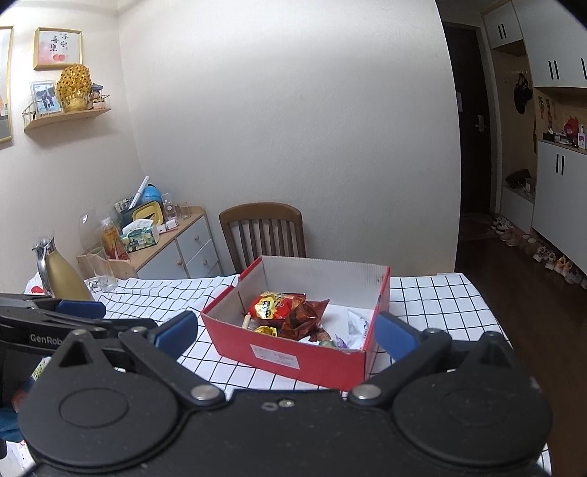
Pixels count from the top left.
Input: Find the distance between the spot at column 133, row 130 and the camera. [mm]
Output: 1220 millimeters
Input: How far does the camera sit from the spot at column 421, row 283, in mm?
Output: 573 millimeters
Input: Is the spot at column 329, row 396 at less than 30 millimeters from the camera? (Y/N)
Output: N
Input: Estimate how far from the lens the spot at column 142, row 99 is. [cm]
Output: 113 centimeters
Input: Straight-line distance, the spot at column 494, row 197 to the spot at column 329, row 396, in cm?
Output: 328 centimeters
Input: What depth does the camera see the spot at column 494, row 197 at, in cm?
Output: 234 centimeters
